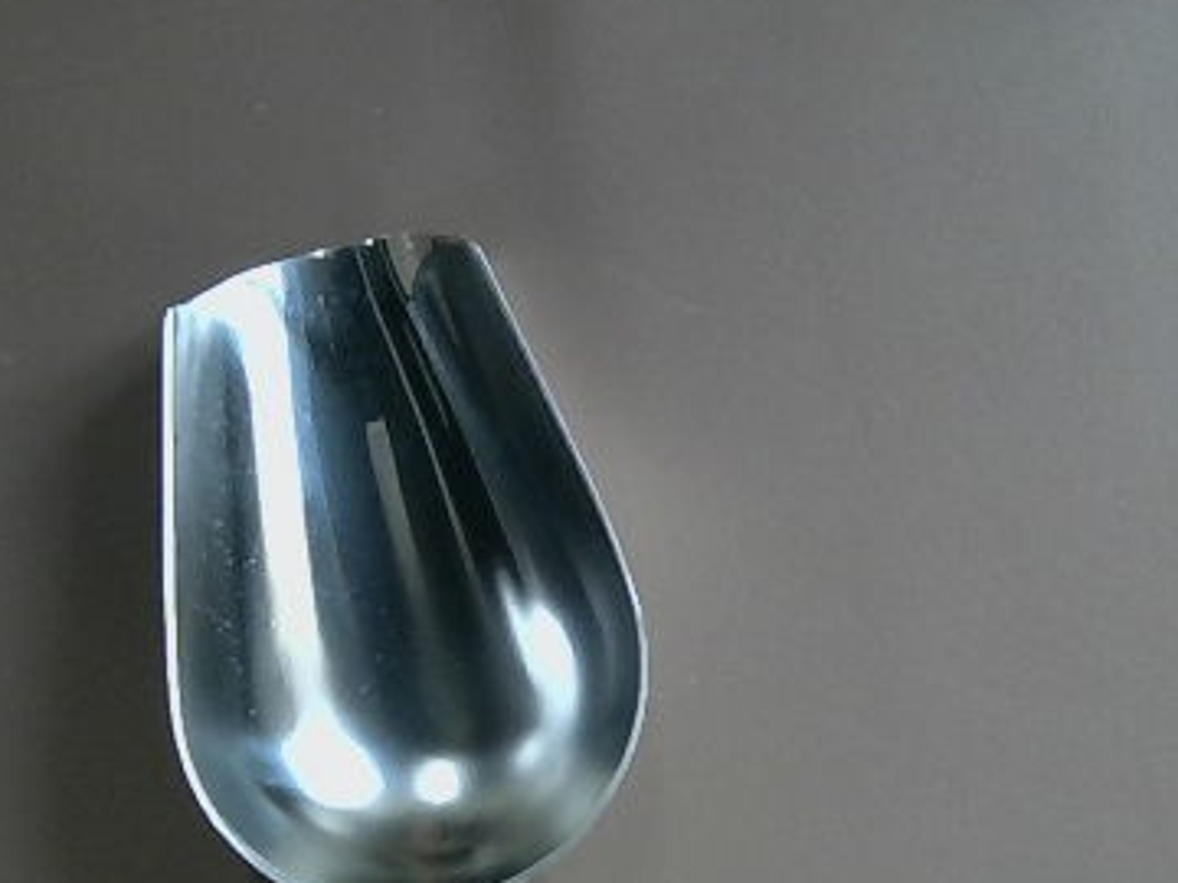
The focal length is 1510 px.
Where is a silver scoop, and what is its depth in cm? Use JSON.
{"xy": [404, 616], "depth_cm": 32.2}
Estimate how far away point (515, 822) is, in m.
0.31
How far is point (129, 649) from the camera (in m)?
0.34
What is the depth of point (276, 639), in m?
0.32
